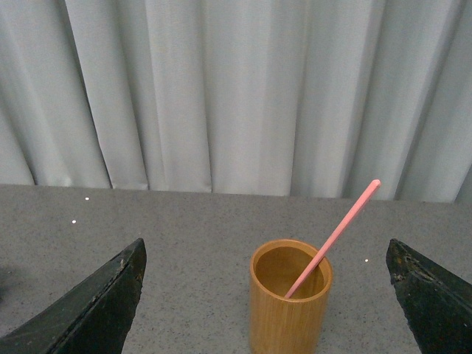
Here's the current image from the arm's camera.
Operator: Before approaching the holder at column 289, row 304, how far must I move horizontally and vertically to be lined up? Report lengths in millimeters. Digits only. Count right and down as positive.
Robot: 39, 159
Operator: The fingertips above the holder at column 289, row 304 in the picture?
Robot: yes
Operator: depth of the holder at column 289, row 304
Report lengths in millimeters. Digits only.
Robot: 263
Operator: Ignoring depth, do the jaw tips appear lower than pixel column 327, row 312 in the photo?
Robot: no
